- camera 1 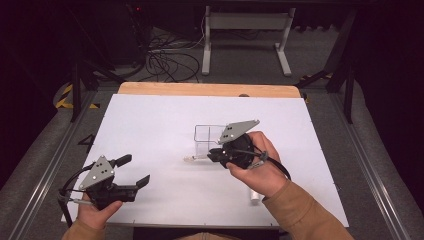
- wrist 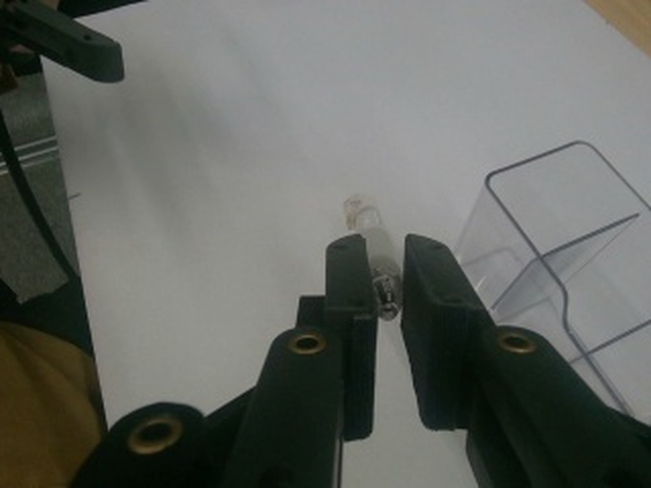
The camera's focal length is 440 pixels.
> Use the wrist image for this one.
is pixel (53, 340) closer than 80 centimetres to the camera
Yes.
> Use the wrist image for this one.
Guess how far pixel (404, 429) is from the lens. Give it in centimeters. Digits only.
24.1
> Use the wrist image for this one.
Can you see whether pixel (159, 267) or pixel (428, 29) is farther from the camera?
pixel (428, 29)
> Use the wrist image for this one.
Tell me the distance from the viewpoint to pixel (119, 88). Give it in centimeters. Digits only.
37.2
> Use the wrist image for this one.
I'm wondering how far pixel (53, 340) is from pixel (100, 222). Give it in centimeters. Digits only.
10.9
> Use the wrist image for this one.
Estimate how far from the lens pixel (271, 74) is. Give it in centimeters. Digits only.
38.2
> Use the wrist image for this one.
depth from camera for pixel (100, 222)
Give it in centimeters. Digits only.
30.8
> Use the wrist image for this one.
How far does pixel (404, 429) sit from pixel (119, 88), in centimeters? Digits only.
34.3
